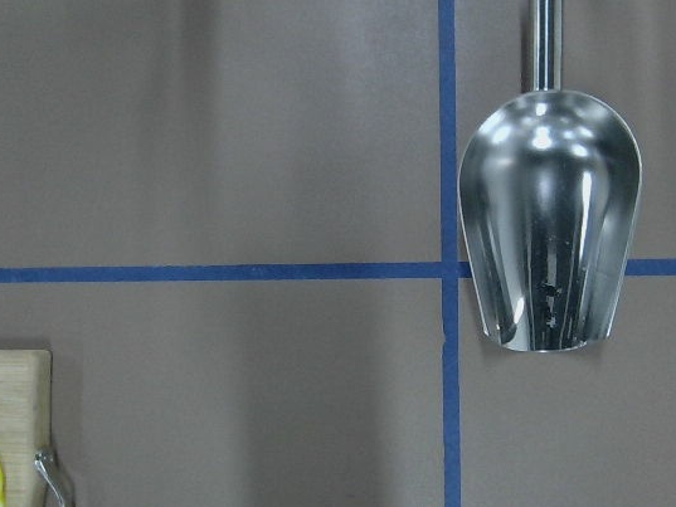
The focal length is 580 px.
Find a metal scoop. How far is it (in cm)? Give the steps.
Position in the image: (550, 170)
Edges: (465, 155), (638, 155)
Size in the image = 638 - 465 = 173 px
Real size ≈ 9.1 cm
Depth = focal length * real size / size in the image = 580 * 9.1 / 173 = 30.5 cm
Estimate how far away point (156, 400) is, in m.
0.374
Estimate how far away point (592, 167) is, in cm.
30.9
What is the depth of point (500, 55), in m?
0.360
